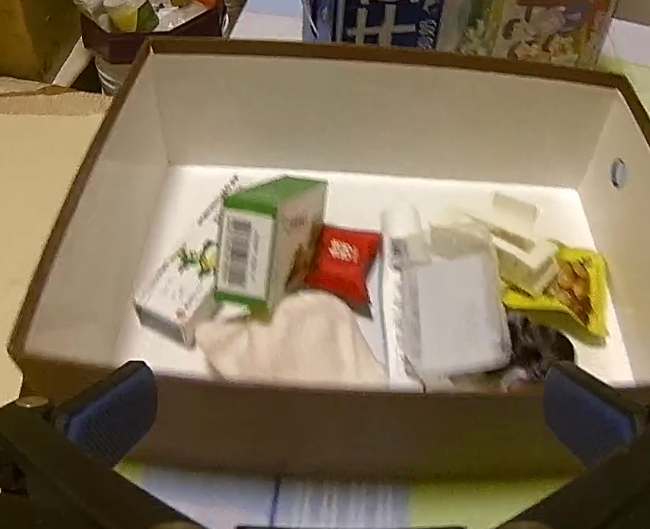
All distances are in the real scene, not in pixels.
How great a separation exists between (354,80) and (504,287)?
17.0 centimetres

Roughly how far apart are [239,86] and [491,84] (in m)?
0.174

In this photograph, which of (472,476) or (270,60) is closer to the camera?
(472,476)

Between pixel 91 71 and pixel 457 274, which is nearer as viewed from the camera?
pixel 457 274

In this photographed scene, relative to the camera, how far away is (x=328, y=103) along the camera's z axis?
403 millimetres

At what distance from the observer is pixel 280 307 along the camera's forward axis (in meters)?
0.308

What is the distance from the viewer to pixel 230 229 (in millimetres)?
287

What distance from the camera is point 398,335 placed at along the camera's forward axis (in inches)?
14.21

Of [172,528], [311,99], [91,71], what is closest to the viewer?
[172,528]

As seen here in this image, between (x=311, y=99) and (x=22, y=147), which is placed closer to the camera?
(x=311, y=99)

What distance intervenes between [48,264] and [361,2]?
297 millimetres

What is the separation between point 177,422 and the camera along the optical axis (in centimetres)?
25.2

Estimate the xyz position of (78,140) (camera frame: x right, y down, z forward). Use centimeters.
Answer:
(-40.5, -19.6, 89.6)

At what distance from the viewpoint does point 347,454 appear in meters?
0.272

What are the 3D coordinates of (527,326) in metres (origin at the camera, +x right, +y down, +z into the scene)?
(0.119, 0.038, 0.335)

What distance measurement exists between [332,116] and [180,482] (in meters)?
0.264

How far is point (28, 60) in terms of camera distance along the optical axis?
3.299 feet

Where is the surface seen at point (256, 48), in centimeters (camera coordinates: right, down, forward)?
(-4.6, -14.2, 37.3)

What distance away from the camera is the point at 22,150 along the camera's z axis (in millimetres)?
880

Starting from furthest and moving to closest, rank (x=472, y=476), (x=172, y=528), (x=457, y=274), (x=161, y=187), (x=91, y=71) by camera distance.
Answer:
(x=91, y=71)
(x=161, y=187)
(x=457, y=274)
(x=472, y=476)
(x=172, y=528)

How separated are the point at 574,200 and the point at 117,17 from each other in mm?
908

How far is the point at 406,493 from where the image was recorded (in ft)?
0.996

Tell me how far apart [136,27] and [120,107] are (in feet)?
2.606
